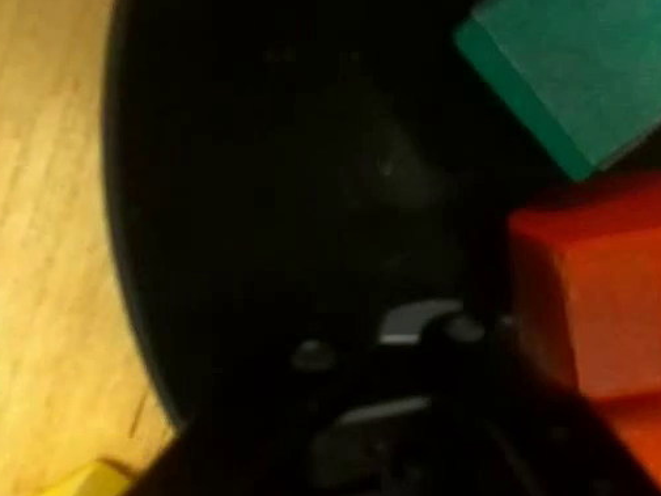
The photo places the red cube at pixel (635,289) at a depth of 13 cm.
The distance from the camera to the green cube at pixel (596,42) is 14 cm.
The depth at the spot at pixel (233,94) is 14 cm.
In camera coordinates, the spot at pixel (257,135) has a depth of 15 cm.
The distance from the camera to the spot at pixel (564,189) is 17 cm.
